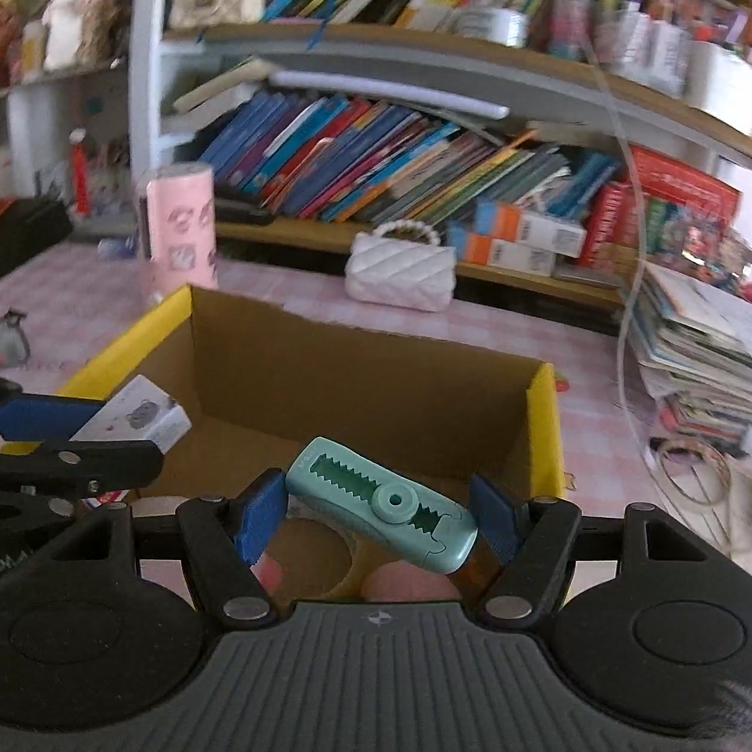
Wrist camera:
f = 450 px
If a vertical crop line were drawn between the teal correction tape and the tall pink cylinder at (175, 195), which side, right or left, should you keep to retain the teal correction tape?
right
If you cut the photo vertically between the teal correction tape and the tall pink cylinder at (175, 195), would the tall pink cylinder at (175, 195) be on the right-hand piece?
no
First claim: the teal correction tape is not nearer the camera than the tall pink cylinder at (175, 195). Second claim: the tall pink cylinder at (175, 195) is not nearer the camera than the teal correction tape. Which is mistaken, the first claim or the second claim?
the first claim
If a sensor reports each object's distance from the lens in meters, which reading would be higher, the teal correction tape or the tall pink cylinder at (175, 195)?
the tall pink cylinder
